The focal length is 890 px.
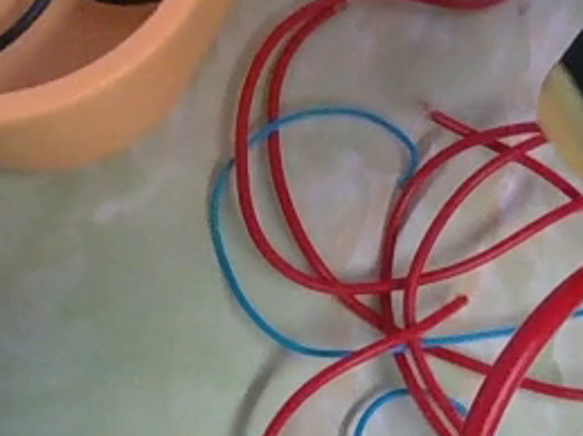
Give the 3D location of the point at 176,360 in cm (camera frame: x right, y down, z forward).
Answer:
(-2.8, 3.7, 23.5)

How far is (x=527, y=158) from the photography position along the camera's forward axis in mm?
247

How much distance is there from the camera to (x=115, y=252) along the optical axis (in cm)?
24.3

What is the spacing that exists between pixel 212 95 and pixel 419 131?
0.059 metres

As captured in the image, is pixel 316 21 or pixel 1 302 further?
pixel 316 21

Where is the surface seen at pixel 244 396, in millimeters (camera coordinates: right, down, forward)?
(-11, 46, 232)

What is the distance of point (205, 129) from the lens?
0.253m

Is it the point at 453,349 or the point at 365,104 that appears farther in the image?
the point at 365,104

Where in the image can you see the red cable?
[485, 403]

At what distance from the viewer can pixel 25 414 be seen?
9.13 inches

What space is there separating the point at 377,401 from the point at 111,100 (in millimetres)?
100

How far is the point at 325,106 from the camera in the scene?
10.02 inches

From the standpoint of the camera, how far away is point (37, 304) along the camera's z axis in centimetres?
24.0

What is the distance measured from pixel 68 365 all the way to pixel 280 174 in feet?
0.239

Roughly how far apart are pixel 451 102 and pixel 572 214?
0.158 ft

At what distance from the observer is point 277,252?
0.797ft

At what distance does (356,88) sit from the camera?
0.841 ft
